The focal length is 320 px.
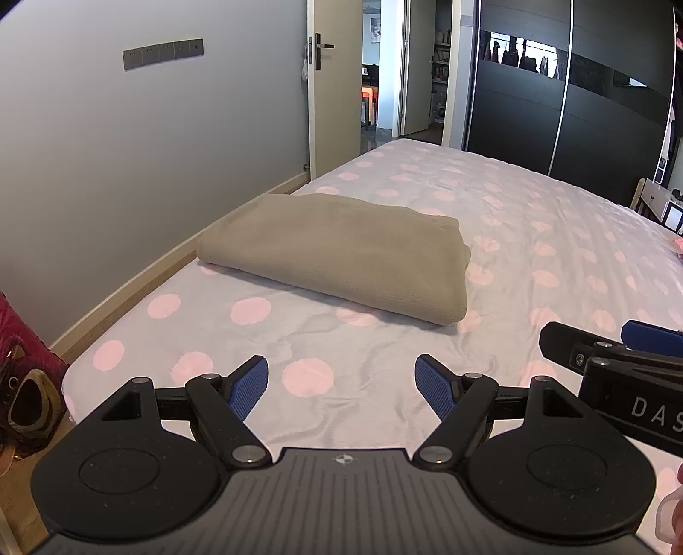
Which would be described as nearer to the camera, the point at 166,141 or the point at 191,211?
the point at 166,141

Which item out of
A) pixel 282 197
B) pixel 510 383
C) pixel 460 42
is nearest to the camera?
pixel 510 383

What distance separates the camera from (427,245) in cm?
57.9

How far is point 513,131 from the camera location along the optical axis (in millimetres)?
2003

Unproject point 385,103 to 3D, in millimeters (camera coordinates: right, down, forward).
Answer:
(497, -2206, 3412)

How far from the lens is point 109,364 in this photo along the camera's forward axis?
42.5 cm

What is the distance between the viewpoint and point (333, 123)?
7.160 ft

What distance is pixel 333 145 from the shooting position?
230.3cm

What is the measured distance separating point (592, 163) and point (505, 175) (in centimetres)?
138.3

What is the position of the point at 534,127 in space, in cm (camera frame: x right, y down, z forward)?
(144.1, -119.4, 188.7)

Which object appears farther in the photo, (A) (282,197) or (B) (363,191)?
(B) (363,191)

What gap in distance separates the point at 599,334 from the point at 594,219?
0.723 meters

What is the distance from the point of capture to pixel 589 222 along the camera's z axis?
36.04 inches

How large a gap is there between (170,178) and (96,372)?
46.51 inches

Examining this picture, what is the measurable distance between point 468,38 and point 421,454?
2.621 meters

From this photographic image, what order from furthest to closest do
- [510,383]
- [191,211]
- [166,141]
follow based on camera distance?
[191,211]
[166,141]
[510,383]

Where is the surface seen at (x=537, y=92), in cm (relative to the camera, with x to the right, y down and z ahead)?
(143.2, -143.2, 171.8)

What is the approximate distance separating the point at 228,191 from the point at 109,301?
88.4 centimetres

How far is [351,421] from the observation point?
1.271 ft

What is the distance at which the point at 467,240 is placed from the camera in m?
0.754

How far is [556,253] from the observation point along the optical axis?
73.1cm

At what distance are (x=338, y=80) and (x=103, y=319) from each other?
2169 mm
